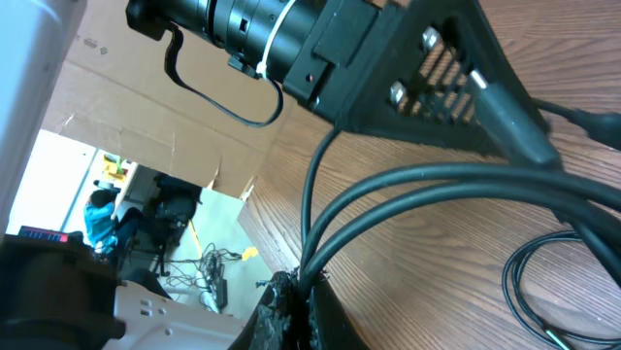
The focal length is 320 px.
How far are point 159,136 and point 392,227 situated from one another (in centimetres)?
55.9

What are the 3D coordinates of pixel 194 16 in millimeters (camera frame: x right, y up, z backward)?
(-60, 83, -165)

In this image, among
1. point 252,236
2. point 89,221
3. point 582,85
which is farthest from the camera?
point 89,221

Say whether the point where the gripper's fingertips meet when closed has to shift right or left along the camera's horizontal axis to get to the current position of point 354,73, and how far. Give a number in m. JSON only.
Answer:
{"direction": "right", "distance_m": 0.019}

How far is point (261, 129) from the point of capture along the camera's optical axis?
0.857 metres

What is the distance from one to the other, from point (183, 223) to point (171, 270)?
0.568 m

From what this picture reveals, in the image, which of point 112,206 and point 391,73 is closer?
point 391,73

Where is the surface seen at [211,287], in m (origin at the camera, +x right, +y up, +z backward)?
(-0.864, -1.017, -2.801)

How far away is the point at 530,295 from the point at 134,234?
392.8 centimetres

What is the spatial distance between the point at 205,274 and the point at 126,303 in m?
2.988

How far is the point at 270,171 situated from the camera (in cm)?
84.9

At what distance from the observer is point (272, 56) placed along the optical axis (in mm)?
157

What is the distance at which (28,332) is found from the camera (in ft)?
0.579

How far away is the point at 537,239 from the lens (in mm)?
340

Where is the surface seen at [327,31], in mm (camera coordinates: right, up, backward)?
(8, 59, -130)

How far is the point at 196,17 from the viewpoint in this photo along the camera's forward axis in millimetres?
165

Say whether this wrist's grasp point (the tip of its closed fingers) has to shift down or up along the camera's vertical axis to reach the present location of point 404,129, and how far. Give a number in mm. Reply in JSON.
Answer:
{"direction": "up", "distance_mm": 53}

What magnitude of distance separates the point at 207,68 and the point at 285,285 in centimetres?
74.4

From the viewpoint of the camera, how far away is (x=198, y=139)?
0.777 m

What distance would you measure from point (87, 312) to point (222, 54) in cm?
65.4

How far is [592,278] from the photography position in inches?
11.77

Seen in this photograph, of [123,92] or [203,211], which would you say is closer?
[123,92]

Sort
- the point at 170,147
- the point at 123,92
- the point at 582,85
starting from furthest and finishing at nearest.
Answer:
the point at 170,147
the point at 123,92
the point at 582,85

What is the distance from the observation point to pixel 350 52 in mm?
128

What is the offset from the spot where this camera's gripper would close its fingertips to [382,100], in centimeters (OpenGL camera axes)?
(3.0, 6.4, -3.0)

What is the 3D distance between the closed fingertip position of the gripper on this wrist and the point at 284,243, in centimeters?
61.2

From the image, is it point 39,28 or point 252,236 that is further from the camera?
point 252,236
